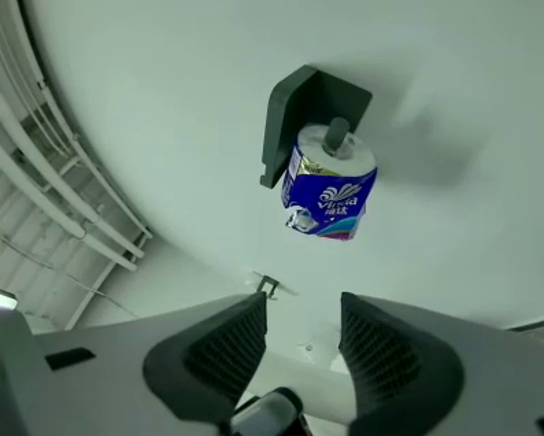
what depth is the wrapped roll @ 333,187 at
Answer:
205mm.
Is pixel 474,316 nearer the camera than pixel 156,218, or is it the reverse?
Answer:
Pixel 474,316.
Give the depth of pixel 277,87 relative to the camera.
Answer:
186mm.
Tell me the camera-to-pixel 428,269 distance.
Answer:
431mm.
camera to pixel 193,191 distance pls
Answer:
757mm.
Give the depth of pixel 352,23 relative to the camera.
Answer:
154mm.
